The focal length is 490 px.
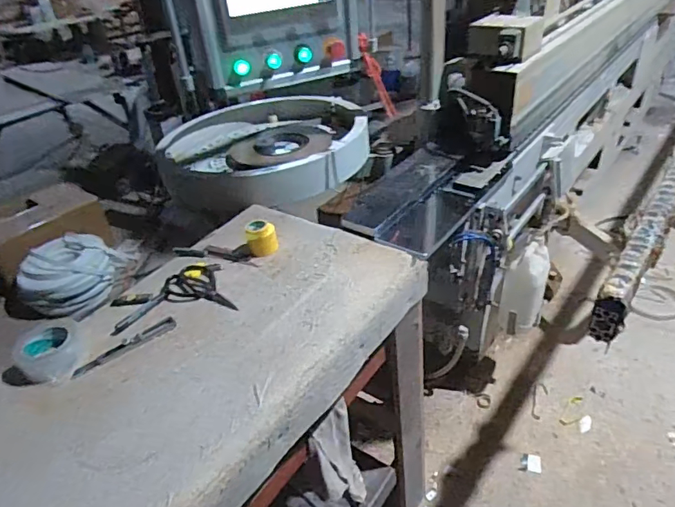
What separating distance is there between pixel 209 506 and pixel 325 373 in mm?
271

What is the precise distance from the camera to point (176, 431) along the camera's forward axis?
2.454ft

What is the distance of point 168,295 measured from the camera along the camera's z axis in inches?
40.22

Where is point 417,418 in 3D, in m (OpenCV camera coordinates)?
(0.208, 0.433, 1.273)

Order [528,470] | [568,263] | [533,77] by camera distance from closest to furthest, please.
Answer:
[533,77]
[528,470]
[568,263]

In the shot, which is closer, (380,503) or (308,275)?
(308,275)

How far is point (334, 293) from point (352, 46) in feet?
1.852

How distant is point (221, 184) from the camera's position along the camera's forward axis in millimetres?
1424

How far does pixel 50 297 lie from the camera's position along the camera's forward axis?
2307 millimetres

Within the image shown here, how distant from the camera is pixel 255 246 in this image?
3.583 feet

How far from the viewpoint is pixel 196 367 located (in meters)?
0.854

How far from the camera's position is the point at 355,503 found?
124.4cm

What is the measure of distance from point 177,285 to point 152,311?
0.251 feet

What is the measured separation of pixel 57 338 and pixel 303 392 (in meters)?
0.494

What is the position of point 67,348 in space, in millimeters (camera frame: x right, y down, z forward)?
(-502, 177, 905)

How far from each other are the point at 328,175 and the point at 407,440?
0.733 m

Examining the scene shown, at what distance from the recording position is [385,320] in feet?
3.119

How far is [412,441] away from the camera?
130.0cm

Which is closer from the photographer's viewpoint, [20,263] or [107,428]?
[107,428]

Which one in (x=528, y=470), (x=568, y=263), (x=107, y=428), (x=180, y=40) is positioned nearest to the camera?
(x=107, y=428)

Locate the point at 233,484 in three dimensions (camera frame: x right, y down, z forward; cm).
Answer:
(-15.0, 33.2, 69.9)

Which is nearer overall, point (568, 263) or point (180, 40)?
point (180, 40)

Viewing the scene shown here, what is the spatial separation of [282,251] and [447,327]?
0.794 metres
